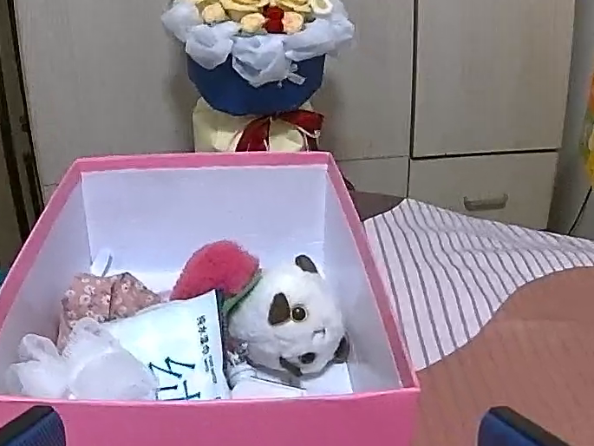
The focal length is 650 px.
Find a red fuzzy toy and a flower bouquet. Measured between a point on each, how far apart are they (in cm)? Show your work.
Red fuzzy toy: pixel (215, 269), depth ≈ 39.9 cm
Flower bouquet: pixel (258, 30), depth ≈ 80.8 cm
Gap in the image plane ≈ 30.6 cm
Depth gap = 80.8 - 39.9 = 40.9 cm
Total distance = sqrt(gap in the image plane^2 + depth gap^2) = sqrt(30.6^2 + 40.9^2) = 51.1 cm
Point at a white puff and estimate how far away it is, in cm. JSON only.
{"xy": [76, 369], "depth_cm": 30.1}
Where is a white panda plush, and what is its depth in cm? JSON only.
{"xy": [293, 317], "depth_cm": 39.1}
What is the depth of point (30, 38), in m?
1.011
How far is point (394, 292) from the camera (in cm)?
51.4
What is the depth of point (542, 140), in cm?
123.1
